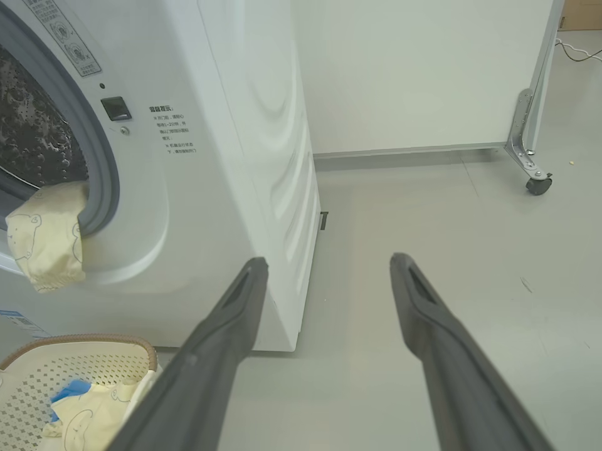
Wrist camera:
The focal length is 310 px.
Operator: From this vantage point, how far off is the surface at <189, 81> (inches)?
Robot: 10.4 inches
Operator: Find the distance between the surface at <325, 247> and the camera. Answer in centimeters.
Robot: 78.8 centimeters
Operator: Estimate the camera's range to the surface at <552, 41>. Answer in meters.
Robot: 0.707 meters
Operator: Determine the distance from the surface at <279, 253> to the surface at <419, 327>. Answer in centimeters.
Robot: 39.5 centimeters
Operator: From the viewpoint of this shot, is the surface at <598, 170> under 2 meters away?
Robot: Yes
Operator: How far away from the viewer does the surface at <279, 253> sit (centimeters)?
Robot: 47.4 centimeters
